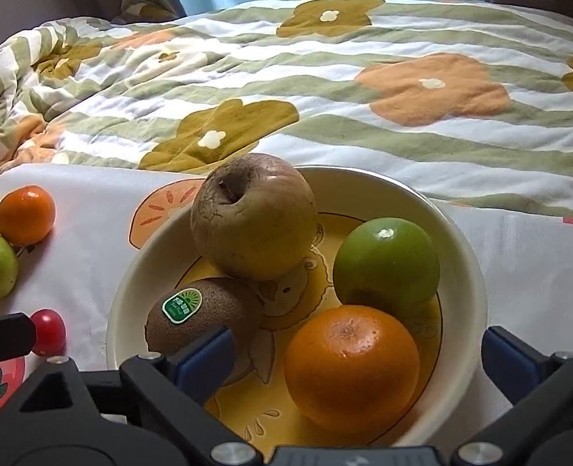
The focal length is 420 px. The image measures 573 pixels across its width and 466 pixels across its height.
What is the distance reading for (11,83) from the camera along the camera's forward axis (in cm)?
97.4

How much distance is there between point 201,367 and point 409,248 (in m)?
0.118

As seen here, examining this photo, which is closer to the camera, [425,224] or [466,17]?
[425,224]

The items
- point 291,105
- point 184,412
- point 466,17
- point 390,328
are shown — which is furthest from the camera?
point 466,17

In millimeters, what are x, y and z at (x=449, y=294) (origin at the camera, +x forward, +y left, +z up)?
(208, -85, -33)

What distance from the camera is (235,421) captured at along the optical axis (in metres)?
0.200

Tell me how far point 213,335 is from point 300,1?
1262 mm

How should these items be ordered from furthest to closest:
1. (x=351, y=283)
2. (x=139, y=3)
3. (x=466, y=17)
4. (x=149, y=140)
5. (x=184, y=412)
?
1. (x=139, y=3)
2. (x=466, y=17)
3. (x=149, y=140)
4. (x=351, y=283)
5. (x=184, y=412)

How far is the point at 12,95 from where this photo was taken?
996mm

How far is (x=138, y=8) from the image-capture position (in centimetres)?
154.9

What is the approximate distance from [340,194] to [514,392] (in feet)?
0.624

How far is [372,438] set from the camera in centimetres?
17.4

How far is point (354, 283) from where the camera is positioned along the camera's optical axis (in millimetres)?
201

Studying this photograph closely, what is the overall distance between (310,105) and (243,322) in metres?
0.604

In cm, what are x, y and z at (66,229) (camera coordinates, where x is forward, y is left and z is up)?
(35.5, 20.7, 0.3)

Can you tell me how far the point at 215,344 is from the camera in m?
0.121

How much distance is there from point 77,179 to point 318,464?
43.1 cm

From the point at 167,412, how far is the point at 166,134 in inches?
32.36

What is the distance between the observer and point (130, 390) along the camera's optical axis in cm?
8.5

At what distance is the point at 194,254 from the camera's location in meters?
0.277

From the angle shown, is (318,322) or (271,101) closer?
(318,322)

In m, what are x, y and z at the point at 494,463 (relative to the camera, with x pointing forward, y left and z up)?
(0.051, -0.030, -0.036)
